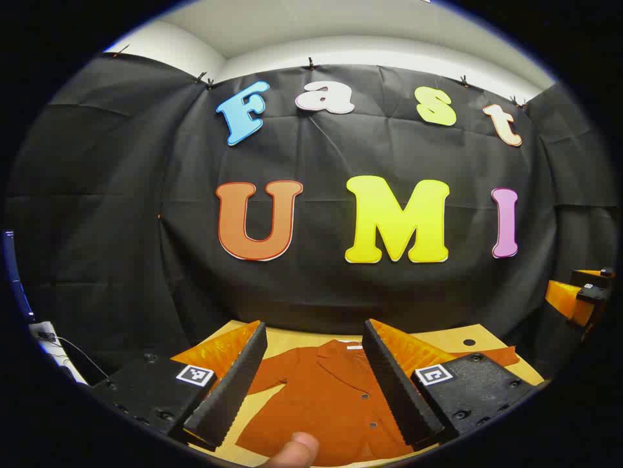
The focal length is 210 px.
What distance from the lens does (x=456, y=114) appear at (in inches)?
22.00

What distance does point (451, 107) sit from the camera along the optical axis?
0.563m

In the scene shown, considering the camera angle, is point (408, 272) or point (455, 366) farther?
point (408, 272)

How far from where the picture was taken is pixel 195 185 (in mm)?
680

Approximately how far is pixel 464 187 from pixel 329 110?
0.579m

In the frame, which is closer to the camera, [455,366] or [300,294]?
[455,366]

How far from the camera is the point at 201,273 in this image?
0.692 m

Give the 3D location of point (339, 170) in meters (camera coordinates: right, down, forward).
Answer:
(0.089, -0.230, 0.629)

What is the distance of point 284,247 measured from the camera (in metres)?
0.653

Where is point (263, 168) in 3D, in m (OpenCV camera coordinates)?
(-0.166, -0.260, 0.674)

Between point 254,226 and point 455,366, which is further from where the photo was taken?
point 254,226

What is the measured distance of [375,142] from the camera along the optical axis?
61.9 centimetres

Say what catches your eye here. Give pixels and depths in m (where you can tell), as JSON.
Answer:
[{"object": "pale wooden table", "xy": [463, 341], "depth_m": 0.501}, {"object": "rust-orange buttoned shirt", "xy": [327, 403]}]

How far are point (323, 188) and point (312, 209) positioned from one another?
0.280ft

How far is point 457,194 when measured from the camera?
21.98 inches

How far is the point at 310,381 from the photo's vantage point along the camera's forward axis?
1.354 feet

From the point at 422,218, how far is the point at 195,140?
92.3cm

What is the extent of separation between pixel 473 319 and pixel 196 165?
4.224ft
